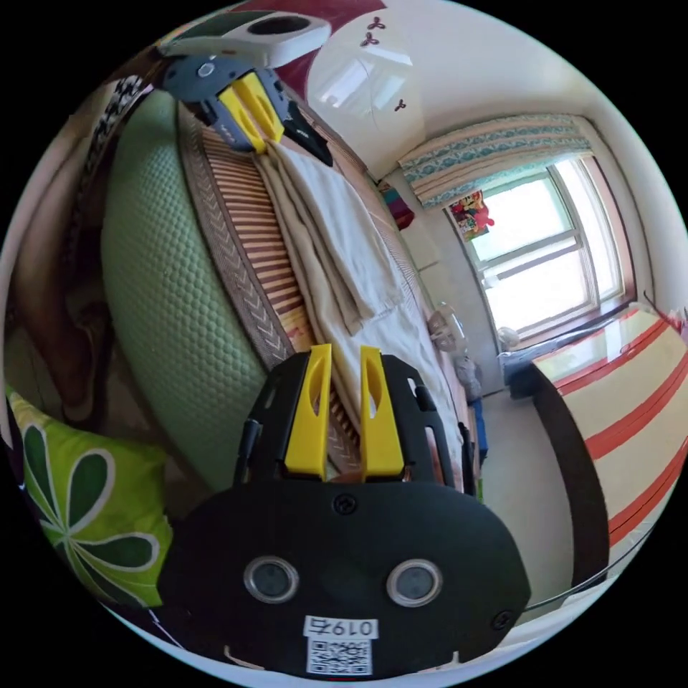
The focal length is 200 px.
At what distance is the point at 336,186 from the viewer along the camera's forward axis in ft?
1.261

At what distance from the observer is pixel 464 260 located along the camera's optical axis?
196.8cm

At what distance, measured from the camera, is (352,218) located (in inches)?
15.95

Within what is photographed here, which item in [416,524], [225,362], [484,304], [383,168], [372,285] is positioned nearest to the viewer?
[416,524]

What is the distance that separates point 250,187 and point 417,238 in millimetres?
2289

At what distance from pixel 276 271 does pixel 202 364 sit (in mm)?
140

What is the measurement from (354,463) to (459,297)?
96.13 inches

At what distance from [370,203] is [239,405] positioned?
1386 millimetres

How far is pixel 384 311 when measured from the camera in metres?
0.399

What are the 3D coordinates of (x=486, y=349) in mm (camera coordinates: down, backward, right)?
(13, -2206, 1786)

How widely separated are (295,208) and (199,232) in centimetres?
16.1

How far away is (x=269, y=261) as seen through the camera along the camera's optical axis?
0.739ft

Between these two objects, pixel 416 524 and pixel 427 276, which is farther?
pixel 427 276

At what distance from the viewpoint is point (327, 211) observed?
31.5 centimetres

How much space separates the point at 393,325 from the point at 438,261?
2.090 meters

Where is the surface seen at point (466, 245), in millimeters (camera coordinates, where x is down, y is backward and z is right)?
(-1177, -1892, 1375)

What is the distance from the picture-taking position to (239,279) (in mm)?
186

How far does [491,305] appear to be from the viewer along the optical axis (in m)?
2.188

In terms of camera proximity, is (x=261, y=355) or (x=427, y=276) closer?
(x=261, y=355)

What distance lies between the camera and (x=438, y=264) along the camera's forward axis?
6.820ft

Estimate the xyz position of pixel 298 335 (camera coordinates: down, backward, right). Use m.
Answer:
(-0.015, -0.235, -0.057)

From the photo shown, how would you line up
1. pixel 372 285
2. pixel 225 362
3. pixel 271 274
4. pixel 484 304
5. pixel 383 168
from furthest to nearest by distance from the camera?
pixel 484 304
pixel 383 168
pixel 372 285
pixel 271 274
pixel 225 362

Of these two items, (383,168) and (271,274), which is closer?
(271,274)
